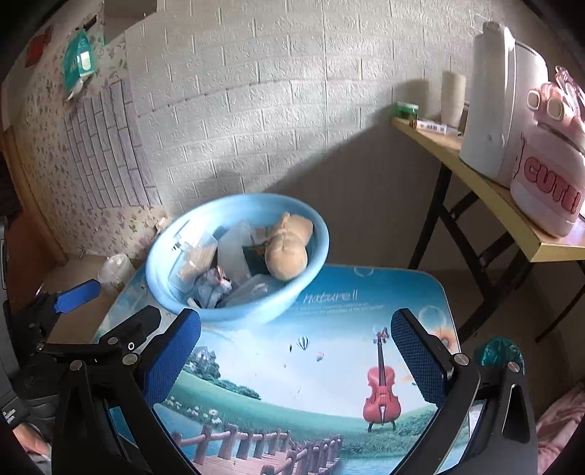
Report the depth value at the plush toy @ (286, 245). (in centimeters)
The plush toy @ (286, 245) sits about 21.9 centimeters away.
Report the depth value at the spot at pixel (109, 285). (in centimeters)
The spot at pixel (109, 285) sits about 81.4 centimeters away.
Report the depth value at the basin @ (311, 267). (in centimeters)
The basin @ (311, 267) sits about 23.5 centimeters away.
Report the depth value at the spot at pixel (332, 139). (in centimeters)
The spot at pixel (332, 139) sits about 60.7 centimeters away.
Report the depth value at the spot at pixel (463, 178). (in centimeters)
The spot at pixel (463, 178) sits about 24.3 centimeters away.
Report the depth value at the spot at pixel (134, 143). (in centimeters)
The spot at pixel (134, 143) sits about 63.9 centimeters away.
